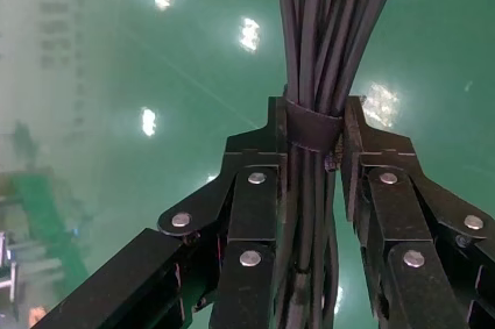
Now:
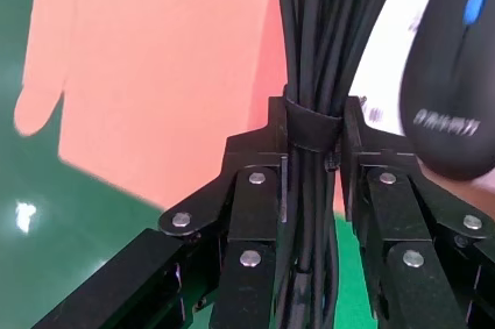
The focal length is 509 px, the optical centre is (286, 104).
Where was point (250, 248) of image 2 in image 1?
on the gripper
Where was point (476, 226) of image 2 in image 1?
on the gripper
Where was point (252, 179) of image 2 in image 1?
on the gripper
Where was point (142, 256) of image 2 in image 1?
on the gripper
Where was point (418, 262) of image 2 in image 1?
on the gripper
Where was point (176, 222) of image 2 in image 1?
on the gripper
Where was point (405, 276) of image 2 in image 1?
on the gripper
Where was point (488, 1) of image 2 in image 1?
out of view
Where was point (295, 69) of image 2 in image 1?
on the gripper
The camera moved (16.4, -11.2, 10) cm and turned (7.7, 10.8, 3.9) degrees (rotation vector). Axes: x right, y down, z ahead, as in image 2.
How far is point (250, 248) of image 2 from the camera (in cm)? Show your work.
Same point in image 1: it moves with the camera, so can't triangulate
Depth ≈ 9.8 cm
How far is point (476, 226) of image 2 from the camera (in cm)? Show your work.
Same point in image 1: it moves with the camera, so can't triangulate
Depth ≈ 10.8 cm
